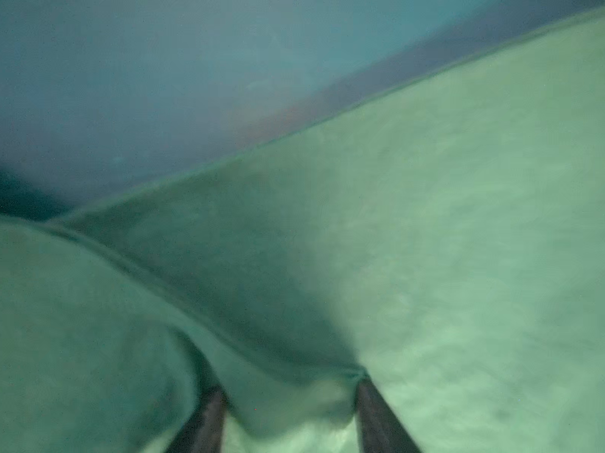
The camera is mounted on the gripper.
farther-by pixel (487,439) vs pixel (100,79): 2.2 centimetres.
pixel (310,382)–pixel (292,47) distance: 10.9 centimetres.
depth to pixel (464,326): 9.7 centimetres.
